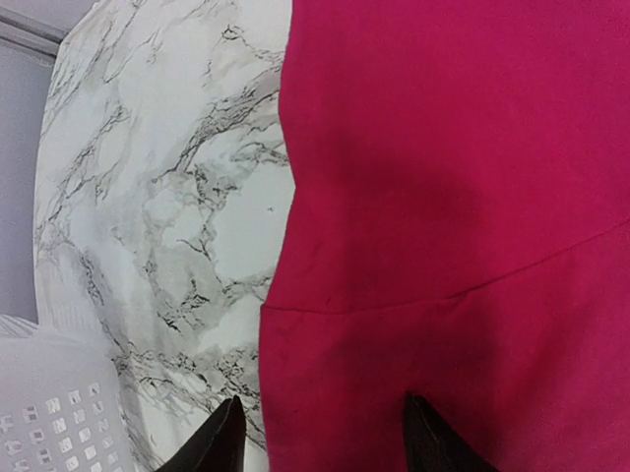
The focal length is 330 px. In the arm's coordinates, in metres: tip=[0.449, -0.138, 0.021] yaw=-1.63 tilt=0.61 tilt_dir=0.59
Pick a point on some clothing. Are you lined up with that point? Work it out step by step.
Clothing: at (454, 272)
Going straight down, the gripper lands at: (336, 402)
Gap right in the image ≈ 0.036 m
Gap up in the image ≈ 0.044 m
Image right, in the arm's axes = (cos(yaw), sin(yaw)) = (cos(-1.63), sin(-1.63)) = (-0.059, -0.998)
Image up, in the arm's axes = (-sin(yaw), cos(yaw)) = (0.998, -0.059)
Move = gap right * image right + gap up * image up = 0.036 * (-0.059, -0.998) + 0.044 * (0.998, -0.059) = (0.042, -0.039) m
New position = tip + move = (0.449, -0.138) + (0.042, -0.039) = (0.491, -0.177) m
Length of the move = sqrt(0.042^2 + (-0.039)^2) = 0.057 m
Lined up (within 0.02 m)? 0.057 >= 0.02, so no
